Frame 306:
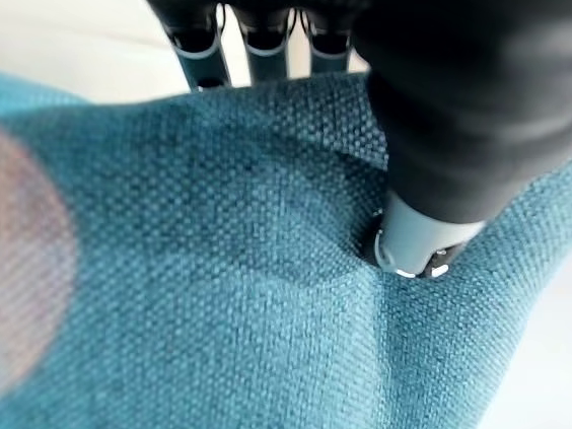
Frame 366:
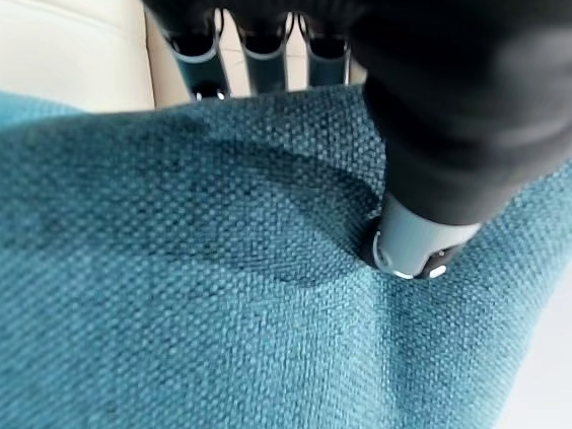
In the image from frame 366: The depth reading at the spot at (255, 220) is 10.0 cm.
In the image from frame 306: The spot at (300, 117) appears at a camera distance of 9.6 cm.
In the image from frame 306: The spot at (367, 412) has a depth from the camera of 12.2 cm.
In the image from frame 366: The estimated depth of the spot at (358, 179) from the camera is 10.4 cm.
